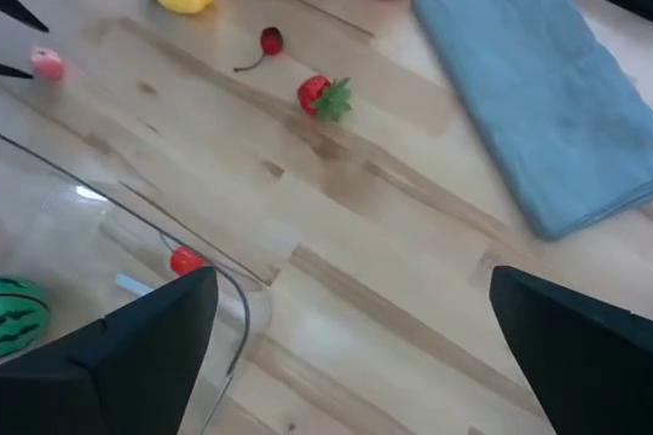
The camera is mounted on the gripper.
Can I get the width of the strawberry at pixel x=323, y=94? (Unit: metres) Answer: Around 0.041 m
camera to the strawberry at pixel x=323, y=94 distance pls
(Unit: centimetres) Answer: Around 31.5 cm
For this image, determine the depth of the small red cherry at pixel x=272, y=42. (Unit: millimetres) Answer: Around 342 mm
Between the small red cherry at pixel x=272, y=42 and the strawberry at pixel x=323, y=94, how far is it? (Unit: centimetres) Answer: Around 7.5 cm
